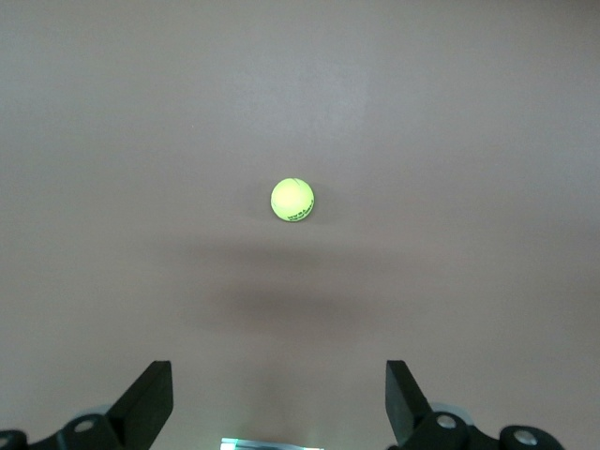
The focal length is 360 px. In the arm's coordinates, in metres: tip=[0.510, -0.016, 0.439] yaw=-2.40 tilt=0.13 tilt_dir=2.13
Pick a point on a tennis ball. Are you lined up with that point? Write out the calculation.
Tennis ball: at (292, 197)
Where the gripper would land: (302, 214)
Gap right in the image ≈ -0.012 m
Gap up in the image ≈ 0.026 m
Image right, in the arm's axes = (cos(yaw), sin(yaw)) = (cos(-2.40), sin(-2.40)) = (-0.737, -0.675)
Image up, in the arm's axes = (-sin(yaw), cos(yaw)) = (0.675, -0.737)
Move = gap right · image right + gap up · image up = -0.012 · (-0.737, -0.675) + 0.026 · (0.675, -0.737) = (0.026, -0.011) m
Target = tip + move = (0.510, -0.016) + (0.026, -0.011) = (0.536, -0.027) m
Distance to move = √(0.026² + (-0.011)²) = 0.028 m
Lined up (within 0.02 m)? 0.028 ≥ 0.02, so no
